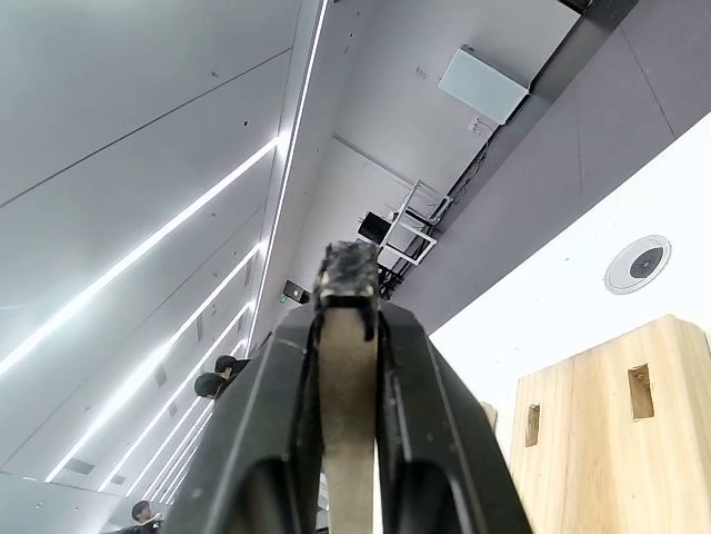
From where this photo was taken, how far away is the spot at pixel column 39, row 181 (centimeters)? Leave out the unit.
187.8

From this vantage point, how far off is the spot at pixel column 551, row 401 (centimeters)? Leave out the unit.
25.5

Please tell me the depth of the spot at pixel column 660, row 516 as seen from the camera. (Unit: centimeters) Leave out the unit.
15.3

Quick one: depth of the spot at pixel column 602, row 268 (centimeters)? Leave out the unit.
31.9

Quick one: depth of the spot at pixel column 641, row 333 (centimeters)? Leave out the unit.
21.5

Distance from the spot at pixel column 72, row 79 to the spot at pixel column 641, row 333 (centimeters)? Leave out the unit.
253.4

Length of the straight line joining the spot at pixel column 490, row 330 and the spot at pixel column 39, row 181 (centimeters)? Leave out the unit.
250.2

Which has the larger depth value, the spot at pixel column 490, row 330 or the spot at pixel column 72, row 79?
spot at pixel column 72, row 79

